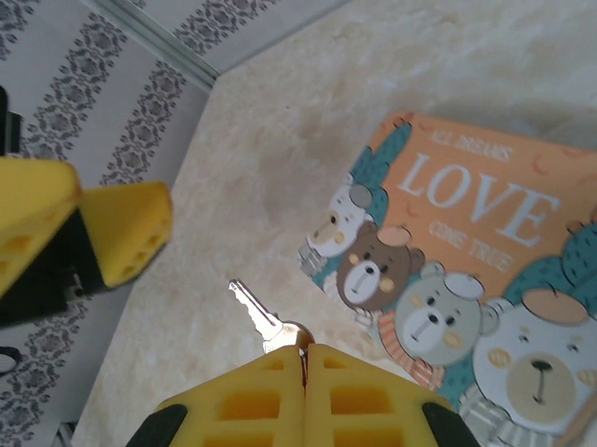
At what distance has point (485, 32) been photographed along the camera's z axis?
1.032ft

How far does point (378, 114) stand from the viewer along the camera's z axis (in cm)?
37.1

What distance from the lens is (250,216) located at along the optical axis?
0.464 m

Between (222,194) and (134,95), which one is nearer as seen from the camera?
(222,194)

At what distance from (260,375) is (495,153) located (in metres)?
0.171

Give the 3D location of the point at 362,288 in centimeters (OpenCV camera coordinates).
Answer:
(3.7, 3.5, 21.3)

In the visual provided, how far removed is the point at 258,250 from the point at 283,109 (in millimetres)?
212

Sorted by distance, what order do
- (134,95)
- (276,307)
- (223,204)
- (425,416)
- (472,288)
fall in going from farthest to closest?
(134,95) > (223,204) > (276,307) > (472,288) > (425,416)

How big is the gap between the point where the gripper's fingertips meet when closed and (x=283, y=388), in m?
0.025

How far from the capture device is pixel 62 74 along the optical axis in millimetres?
633

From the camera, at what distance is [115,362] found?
57.6 centimetres

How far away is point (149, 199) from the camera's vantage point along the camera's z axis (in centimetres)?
18.9

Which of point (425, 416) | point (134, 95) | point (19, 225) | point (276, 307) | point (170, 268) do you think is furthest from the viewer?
point (134, 95)

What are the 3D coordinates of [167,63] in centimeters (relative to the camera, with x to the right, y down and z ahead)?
(-27.4, -34.2, 76.0)

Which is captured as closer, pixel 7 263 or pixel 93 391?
pixel 7 263

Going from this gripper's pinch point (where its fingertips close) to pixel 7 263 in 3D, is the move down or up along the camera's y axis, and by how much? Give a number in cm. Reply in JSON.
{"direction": "up", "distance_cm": 2.2}

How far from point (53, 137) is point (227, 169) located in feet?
1.069

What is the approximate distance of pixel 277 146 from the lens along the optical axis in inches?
19.02

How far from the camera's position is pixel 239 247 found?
455 millimetres

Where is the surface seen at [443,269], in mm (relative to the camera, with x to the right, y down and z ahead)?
(73, 21, 183)

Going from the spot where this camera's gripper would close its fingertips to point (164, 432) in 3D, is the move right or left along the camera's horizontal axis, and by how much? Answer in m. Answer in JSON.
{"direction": "left", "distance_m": 0.021}

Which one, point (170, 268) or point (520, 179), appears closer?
point (520, 179)

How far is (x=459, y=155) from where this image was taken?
0.661ft

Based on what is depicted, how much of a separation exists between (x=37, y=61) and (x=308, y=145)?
1.692ft

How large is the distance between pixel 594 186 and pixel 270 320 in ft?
0.475

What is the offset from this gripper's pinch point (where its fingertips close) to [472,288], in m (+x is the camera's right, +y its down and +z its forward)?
(0.080, -0.007, 0.077)

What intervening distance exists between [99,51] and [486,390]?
2.600ft
